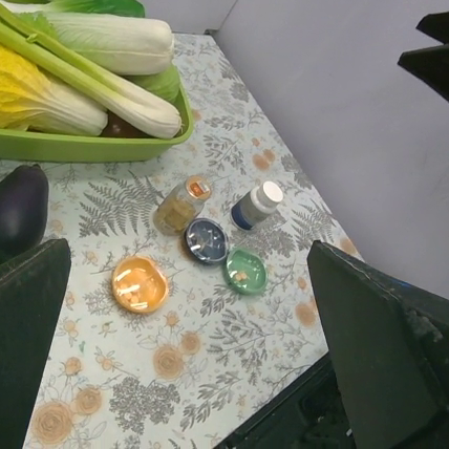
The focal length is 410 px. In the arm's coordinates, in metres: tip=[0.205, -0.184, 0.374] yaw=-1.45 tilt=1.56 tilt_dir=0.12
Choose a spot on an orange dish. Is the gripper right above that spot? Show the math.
Orange dish: pixel (140, 281)
Going straight down, the gripper lands at: (4, 422)
Gap right in the image ≈ 0.117 m
Gap up in the image ≈ 0.175 m
Image right, in the arm's axes = (cos(yaw), sin(yaw)) = (cos(-1.45), sin(-1.45)) = (0.121, -0.993)
Image up, in the arm's axes = (-sin(yaw), cos(yaw)) = (0.993, 0.121)
Move = gap right * image right + gap up * image up = 0.117 * (0.121, -0.993) + 0.175 * (0.993, 0.121) = (0.188, -0.095) m
Goal = tip + move = (0.205, -0.184) + (0.188, -0.095) = (0.393, -0.279) m
Length of the move = sqrt(0.188^2 + (-0.095)^2) = 0.211 m
Lined up (within 0.02 m)? 0.211 >= 0.02, so no
